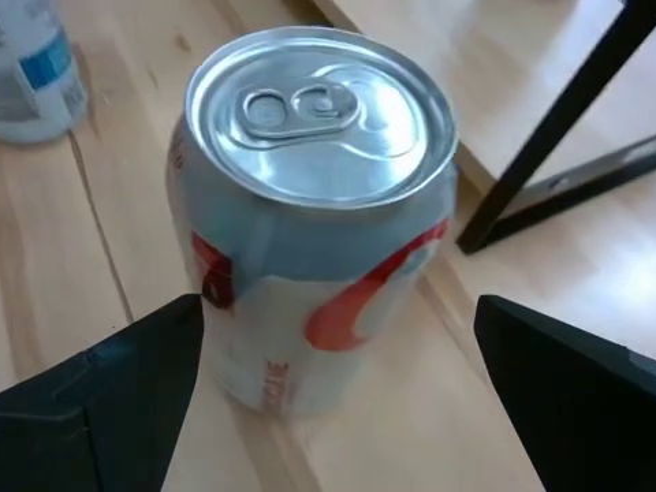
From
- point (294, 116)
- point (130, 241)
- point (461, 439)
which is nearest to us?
point (294, 116)

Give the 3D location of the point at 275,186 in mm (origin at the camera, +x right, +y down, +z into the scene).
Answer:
(-9, -10, 74)

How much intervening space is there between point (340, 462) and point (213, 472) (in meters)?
0.047

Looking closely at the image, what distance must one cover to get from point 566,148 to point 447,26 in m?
0.101

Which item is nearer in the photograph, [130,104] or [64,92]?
[64,92]

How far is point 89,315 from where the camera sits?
18.0 cm

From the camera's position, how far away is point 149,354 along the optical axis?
0.244 feet

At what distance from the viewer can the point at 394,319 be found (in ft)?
0.655

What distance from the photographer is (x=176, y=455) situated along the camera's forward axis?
0.158 metres

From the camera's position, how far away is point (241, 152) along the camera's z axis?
0.253ft

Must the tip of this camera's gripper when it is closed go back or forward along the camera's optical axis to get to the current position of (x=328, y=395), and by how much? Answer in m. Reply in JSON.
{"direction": "forward", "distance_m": 0.046}

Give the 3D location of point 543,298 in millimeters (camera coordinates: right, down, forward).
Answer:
(104, 25, 217)

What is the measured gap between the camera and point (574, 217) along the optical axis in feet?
0.815

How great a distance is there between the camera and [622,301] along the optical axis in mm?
222

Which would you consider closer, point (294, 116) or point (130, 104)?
point (294, 116)

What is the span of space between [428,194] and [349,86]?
30 mm

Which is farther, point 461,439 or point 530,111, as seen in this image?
point 530,111

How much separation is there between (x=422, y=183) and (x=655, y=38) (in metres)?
0.299

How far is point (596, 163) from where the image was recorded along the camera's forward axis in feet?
0.707

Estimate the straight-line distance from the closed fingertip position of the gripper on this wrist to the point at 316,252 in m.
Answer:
0.039

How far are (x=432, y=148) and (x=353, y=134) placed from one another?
16 mm

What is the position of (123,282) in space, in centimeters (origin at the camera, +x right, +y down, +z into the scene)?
(-9.0, 1.6, 19.0)

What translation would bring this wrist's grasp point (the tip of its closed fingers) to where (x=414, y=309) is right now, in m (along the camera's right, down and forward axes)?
(0.033, 0.011, 0.095)

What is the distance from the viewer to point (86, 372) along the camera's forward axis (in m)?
0.065

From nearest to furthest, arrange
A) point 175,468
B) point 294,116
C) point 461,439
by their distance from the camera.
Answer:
point 294,116 < point 175,468 < point 461,439

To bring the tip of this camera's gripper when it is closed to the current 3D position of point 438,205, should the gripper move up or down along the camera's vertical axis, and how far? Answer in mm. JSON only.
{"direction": "up", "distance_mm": 26}
